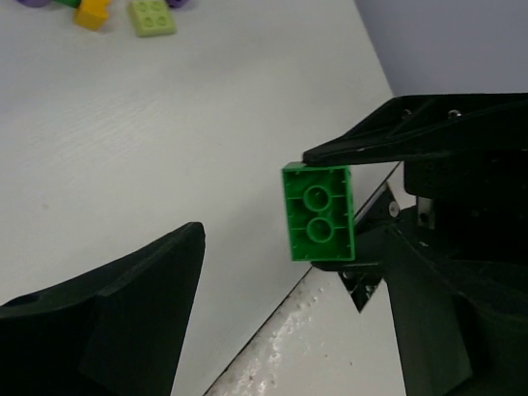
With respect to the yellow lego at (x=91, y=14), the fingertips show up on the right side of the frame.
Direction to move the gripper sideways, away from the light green brick at (x=151, y=15): right.
